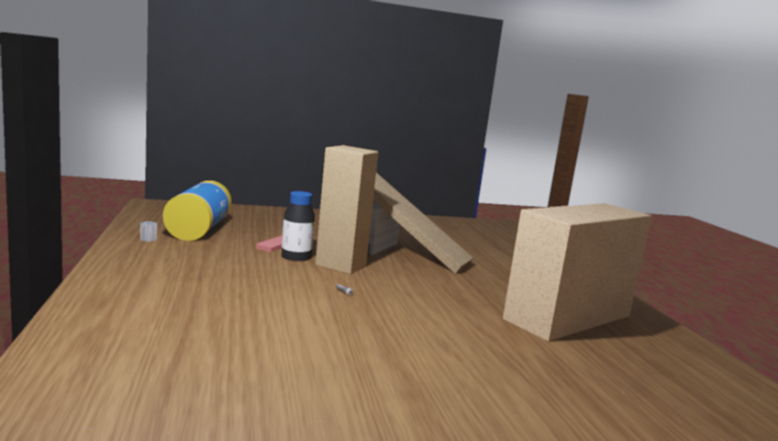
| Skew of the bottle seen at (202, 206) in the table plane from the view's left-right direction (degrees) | 90 |
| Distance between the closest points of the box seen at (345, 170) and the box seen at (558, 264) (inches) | 9 |
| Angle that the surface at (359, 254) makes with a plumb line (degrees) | 0 |
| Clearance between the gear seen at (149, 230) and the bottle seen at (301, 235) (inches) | 7 |
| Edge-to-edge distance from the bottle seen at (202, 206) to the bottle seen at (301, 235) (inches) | 4 |
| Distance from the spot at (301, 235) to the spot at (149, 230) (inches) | 9 |
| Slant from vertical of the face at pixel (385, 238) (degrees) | 0 |
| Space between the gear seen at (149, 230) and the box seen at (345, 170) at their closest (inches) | 10 |
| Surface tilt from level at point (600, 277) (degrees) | 90 |
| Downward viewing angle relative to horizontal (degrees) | 14 |
